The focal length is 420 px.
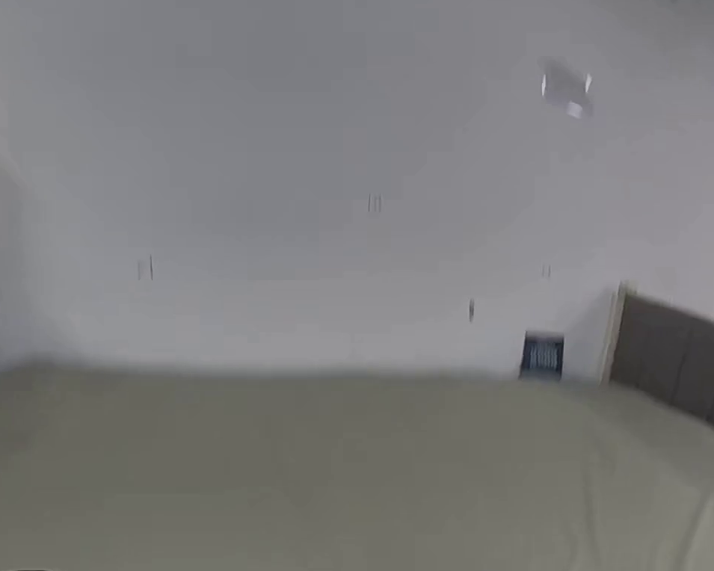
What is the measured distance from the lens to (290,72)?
3.672 ft

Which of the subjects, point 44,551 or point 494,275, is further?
point 494,275

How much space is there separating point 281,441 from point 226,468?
0.442ft

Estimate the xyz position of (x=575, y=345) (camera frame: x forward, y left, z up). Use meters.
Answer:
(1.419, -0.793, -0.173)

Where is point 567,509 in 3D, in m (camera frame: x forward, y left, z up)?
(0.574, -0.360, -0.331)

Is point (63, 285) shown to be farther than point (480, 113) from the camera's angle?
No

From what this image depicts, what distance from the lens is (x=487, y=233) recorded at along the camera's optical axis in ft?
4.249

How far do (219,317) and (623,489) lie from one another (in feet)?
3.504

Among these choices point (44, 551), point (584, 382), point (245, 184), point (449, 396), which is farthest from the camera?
point (584, 382)

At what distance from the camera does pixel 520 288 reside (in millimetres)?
1343

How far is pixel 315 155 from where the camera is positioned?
3.809 feet

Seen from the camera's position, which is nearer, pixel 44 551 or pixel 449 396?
pixel 44 551

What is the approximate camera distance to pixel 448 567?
0.431m

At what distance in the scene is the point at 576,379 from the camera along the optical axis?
1397 mm

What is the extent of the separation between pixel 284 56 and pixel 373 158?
38.3 centimetres

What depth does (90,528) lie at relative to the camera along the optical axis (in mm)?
390

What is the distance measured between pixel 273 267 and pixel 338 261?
183 mm

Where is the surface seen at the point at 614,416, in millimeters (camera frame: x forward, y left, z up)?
(984, -706, -298)

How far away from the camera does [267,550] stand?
1.381ft

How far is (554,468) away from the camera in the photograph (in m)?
0.701

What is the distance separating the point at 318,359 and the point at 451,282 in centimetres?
46.4

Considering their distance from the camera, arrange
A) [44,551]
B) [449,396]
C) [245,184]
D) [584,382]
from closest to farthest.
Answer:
[44,551] → [449,396] → [245,184] → [584,382]

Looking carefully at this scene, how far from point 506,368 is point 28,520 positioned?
1.363 metres
